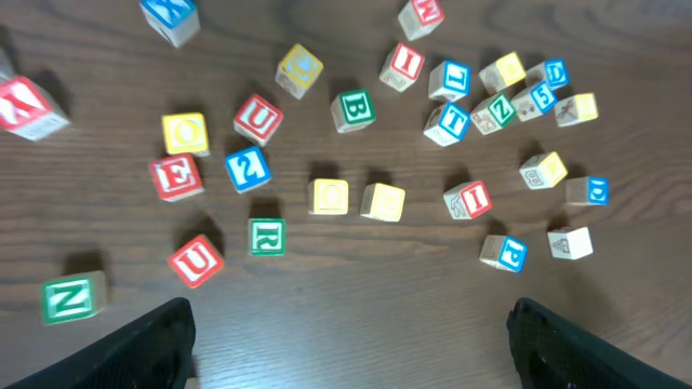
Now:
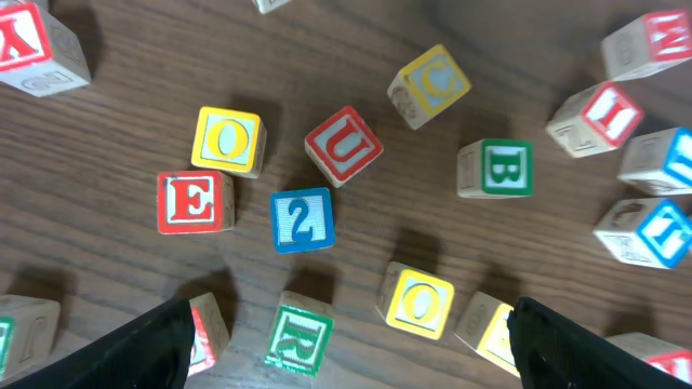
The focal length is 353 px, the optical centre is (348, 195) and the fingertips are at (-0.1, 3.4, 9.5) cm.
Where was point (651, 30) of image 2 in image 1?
[417, 8]
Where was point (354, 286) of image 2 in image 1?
[291, 204]
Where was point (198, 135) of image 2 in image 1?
[166, 134]
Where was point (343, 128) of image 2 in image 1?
[255, 107]
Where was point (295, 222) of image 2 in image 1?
[244, 170]
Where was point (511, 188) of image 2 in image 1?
[363, 118]
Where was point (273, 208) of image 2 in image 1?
[227, 165]
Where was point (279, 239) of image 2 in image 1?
[237, 182]
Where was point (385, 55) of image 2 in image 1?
[267, 56]
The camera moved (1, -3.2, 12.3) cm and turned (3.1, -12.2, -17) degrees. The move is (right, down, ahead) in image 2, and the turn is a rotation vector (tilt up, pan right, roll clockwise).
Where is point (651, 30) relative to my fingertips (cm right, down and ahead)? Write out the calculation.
Match in image 1: (417, 8)
Lens distortion: small
Corrected for the turn = (417, 8) rotated by (-3.1, 12.2, 17) degrees = (549, 58)
Disparity in x = 549 - 651 = -102 px
Pixels from centre = 549 - 348 = 201 px
Depth = (focal length * move right - pixels from centre * move ahead) / disparity = (353 * 1 - 201 * 12.3) / (-102) = (353 - 2472.3) / (-102) = -2119.3 / (-102) = 20.8 cm
Right of the camera ≈ 18.1 cm
Down from the camera ≈ -9.8 cm
Offset = (right, down, depth) - fingertips = (18.1, -9.8, 20.8) - (-0.1, 3.4, 9.5) = (18.2, -13.2, 11.3) cm
If I closed now, would that point be between the fingertips? no
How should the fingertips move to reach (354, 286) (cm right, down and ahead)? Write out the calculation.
Match in image 1: (291, 204)
Lens distortion: small
Corrected for the turn = (291, 204) rotated by (-3.1, 12.2, 17) degrees = (363, 217)
Disparity in y = 217 - 286 = -69 px
Pixels from centre = 217 - 195 = 22 px
Depth = (focal length * move down - pixels from centre * move ahead) / disparity = (353 * (-3.2) - 22 * 12.3) / (-69) = (-1129.6 - 270.6) / (-69) = -1400.2 / (-69) = 20.3 cm
Right of the camera = (x - centre x) * depth / focal length = (354 - 348) * 20.3 / 353 = 0.3 cm
Down from the camera = (y - centre y) * depth / focal length = (286 - 195) * 20.3 / 353 = 5.2 cm
Offset = (right, down, depth) - fingertips = (0.3, 5.2, 20.3) - (-0.1, 3.4, 9.5) = (0.4, 1.8, 10.8) cm
If I closed now, would that point be between the fingertips? no
